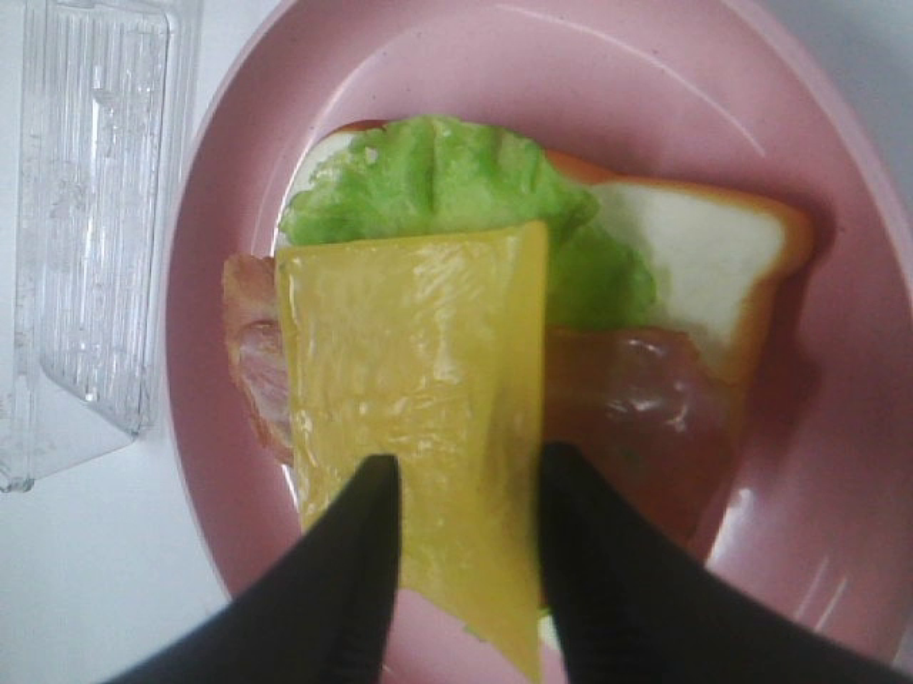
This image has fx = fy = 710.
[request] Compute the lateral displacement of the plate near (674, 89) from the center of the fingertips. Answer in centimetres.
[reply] 4.3 centimetres to the right.
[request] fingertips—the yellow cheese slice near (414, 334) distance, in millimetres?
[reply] Approx. 31 millimetres.
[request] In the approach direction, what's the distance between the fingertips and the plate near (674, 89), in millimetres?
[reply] Approx. 44 millimetres.
